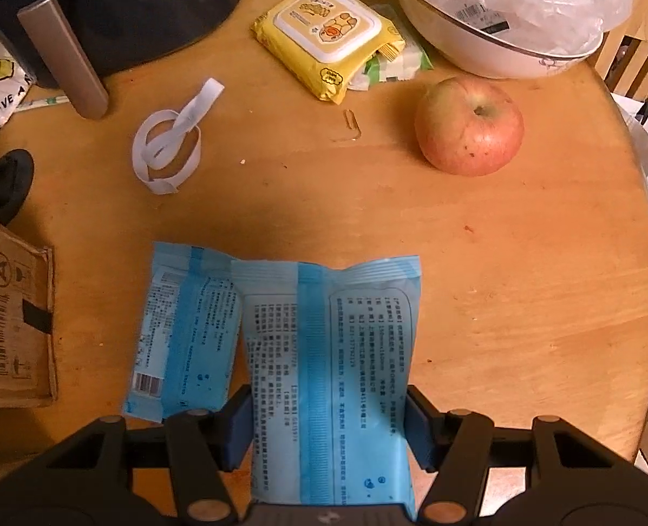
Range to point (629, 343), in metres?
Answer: 0.260 m
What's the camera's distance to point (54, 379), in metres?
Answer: 0.259 m
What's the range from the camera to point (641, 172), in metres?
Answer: 0.304 m
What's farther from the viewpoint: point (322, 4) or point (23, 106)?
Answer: Point (23, 106)
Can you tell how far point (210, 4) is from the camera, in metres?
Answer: 0.306 m
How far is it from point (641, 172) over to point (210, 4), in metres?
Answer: 0.444 m
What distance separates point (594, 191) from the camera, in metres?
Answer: 0.296 m
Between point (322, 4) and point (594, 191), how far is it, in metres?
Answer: 0.286 m
